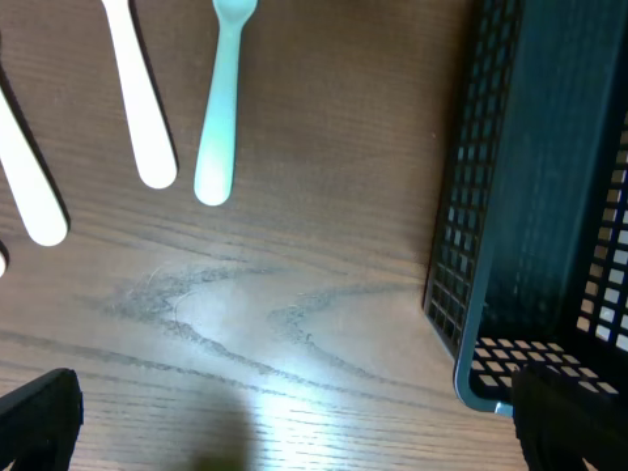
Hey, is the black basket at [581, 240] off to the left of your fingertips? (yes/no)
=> no
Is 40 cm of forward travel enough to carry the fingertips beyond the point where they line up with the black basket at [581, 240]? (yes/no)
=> yes
